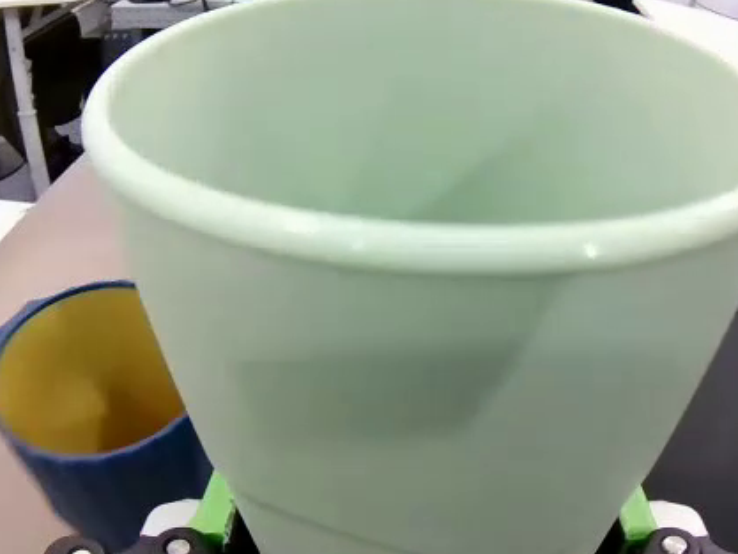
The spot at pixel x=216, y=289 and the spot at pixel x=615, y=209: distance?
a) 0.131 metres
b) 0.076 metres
b
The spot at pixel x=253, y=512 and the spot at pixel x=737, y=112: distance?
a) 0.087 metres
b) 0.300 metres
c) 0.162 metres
a
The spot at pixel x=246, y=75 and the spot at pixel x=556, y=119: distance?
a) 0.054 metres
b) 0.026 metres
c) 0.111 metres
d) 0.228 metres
a
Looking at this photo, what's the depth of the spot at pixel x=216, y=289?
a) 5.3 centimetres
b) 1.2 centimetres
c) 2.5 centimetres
a
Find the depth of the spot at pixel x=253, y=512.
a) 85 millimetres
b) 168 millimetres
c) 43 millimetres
a
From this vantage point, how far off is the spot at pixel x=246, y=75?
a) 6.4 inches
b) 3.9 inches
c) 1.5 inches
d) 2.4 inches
b
